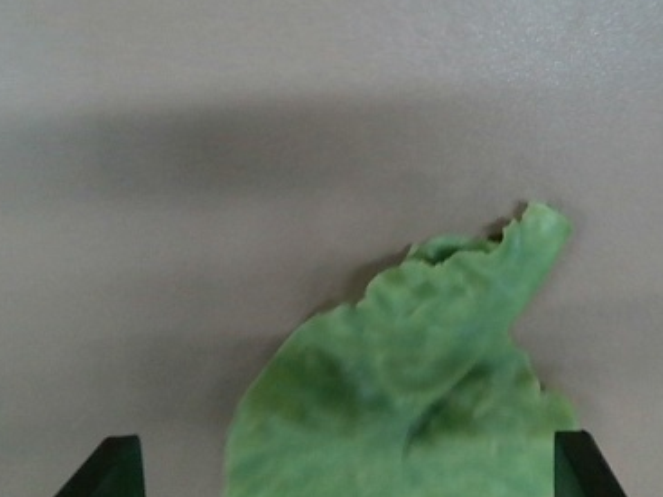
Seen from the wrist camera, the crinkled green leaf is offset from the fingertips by 0.9 centimeters to the right.
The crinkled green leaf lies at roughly 23.7 centimeters from the camera.
